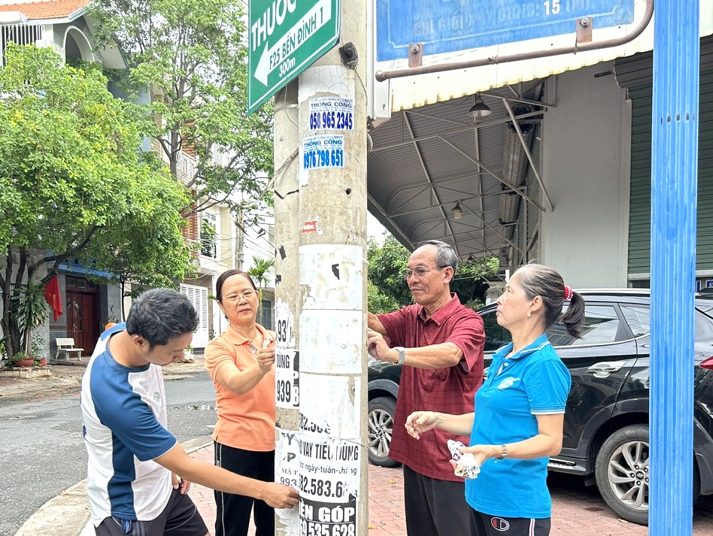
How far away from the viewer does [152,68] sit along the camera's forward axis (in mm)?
20328

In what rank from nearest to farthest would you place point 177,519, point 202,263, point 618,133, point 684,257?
1. point 684,257
2. point 177,519
3. point 618,133
4. point 202,263

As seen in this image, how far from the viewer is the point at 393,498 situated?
18.3 ft

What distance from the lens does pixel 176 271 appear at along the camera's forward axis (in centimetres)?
1786

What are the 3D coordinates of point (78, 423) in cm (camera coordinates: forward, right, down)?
(948, -411, 230)

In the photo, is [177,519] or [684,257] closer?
[684,257]

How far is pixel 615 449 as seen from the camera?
5035 mm

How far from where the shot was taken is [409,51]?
2363 mm

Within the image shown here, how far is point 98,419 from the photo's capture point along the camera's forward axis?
2383mm

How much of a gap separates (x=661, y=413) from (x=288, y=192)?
1384 millimetres

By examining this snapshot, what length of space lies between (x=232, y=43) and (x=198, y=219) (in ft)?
34.2

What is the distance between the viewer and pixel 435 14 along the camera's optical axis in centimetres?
230

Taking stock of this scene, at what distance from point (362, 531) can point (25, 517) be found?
4221 millimetres

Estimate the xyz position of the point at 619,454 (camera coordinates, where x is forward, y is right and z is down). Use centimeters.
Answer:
(505, 207, 147)

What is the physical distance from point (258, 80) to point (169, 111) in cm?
1974

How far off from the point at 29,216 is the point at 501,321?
1273 cm

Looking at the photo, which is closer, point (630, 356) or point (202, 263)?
point (630, 356)

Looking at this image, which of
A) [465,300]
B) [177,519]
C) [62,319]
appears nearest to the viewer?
[177,519]

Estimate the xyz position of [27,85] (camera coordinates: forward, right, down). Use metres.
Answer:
(15.24, -7.83, -4.35)

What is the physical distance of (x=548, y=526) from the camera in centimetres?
241

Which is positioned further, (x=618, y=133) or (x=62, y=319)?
(x=62, y=319)

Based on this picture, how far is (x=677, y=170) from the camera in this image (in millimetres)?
1791

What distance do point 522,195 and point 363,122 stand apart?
774cm
